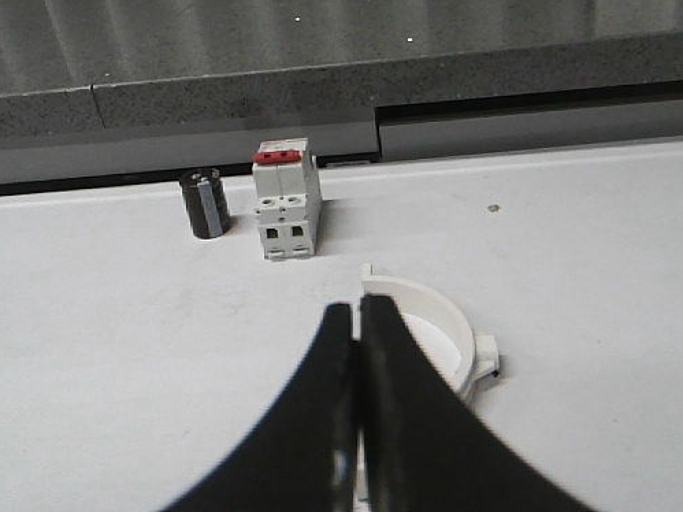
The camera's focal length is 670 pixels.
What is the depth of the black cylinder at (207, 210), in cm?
49.5
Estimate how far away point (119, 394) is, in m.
0.37
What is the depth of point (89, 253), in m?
0.51
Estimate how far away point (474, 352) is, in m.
0.34
